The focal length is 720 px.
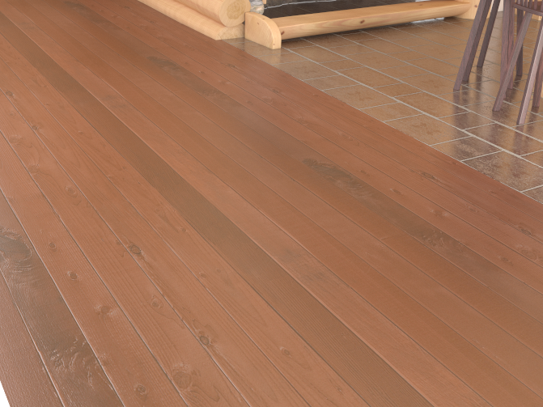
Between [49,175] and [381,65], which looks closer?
[49,175]

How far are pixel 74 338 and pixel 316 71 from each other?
4.07m

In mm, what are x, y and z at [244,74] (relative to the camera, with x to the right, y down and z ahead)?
(-234, -1130, 6270)

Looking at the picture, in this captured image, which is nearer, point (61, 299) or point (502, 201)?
point (61, 299)

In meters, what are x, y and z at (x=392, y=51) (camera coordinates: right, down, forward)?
(1.23, -1.54, 7.17)

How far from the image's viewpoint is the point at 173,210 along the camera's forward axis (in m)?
3.97

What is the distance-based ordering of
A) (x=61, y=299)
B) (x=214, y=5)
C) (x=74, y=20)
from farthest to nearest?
(x=74, y=20) > (x=214, y=5) > (x=61, y=299)

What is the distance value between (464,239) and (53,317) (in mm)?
2083

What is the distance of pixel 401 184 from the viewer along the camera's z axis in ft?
14.3

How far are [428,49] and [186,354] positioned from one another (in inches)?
208

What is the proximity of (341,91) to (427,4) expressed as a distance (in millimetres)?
3131

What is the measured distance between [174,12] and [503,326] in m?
5.98

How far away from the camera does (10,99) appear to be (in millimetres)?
5474

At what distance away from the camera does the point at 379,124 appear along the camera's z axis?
5.29 metres

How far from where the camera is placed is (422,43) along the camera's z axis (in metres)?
7.52

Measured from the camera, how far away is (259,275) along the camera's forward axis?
342 cm

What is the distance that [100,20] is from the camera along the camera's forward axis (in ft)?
25.8

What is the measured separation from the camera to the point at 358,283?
3376 millimetres

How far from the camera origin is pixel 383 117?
541 cm

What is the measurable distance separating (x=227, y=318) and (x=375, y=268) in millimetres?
813

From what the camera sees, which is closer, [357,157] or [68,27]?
[357,157]

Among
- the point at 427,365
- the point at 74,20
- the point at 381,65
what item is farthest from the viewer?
the point at 74,20

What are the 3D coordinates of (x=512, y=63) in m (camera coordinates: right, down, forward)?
(1.87, -1.08, 5.45)
